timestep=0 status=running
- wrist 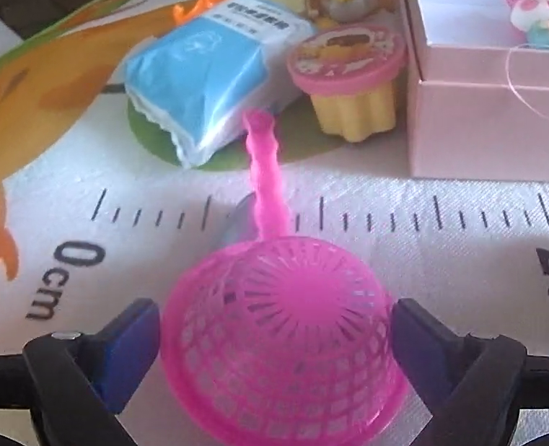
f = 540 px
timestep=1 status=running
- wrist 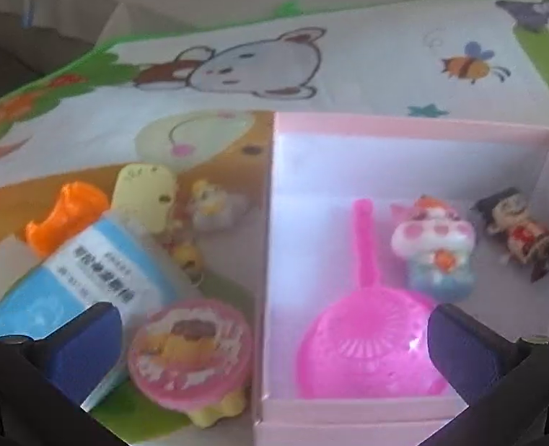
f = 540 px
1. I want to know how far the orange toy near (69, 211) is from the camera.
31.8 cm, roughly.
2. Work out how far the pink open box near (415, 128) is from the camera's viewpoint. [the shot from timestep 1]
It's about 33.2 cm away.
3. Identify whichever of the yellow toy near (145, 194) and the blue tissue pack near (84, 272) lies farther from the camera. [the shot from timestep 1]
Farther: the yellow toy
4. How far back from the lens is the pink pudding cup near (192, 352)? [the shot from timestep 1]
I'd say 22.8 cm.
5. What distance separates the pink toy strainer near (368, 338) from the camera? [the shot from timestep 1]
It's 23.7 cm away.
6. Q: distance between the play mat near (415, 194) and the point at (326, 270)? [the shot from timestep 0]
That's roughly 10.1 cm.
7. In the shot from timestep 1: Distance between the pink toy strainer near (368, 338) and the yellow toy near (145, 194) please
Somewhere around 16.9 cm.
